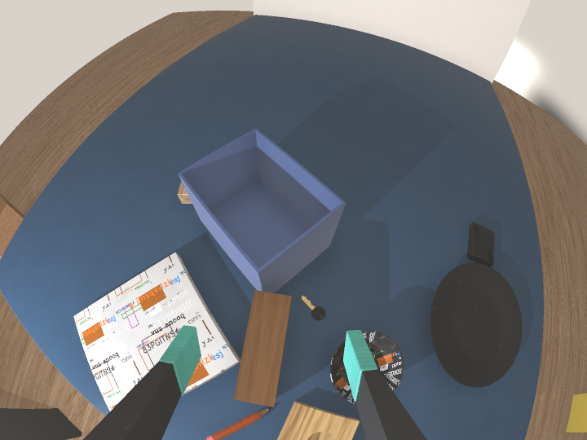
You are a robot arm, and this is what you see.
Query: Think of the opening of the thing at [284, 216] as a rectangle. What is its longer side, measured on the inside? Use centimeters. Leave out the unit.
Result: 16
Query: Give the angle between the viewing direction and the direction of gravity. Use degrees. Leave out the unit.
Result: 30
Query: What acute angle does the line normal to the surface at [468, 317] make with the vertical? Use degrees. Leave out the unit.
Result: 0
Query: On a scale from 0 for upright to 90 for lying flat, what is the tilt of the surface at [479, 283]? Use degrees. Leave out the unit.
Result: 67
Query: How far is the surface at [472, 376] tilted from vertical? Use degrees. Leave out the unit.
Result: 65
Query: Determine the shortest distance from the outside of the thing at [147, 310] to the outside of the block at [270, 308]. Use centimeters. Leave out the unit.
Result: 1
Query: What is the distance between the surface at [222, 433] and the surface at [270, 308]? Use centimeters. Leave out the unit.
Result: 19
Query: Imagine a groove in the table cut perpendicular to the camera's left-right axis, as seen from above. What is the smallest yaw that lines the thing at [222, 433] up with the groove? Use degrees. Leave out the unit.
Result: 51
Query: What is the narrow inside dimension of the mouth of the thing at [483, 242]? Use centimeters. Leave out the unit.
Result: 5
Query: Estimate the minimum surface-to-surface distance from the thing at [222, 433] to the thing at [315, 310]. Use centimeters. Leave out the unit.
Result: 13
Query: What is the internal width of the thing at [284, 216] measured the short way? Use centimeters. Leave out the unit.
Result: 12
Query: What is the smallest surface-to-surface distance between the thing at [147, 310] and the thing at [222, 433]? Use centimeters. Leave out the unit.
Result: 7
